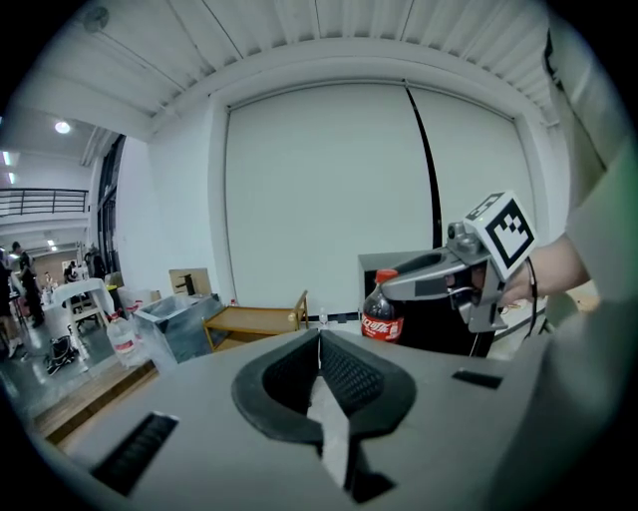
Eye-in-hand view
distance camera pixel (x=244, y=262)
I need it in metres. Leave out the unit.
1.19
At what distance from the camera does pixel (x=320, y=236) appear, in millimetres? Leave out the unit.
1116
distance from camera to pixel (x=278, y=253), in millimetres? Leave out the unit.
1158
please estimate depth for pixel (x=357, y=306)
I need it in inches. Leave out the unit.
46
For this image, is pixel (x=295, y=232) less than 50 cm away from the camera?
no
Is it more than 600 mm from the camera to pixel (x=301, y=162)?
yes
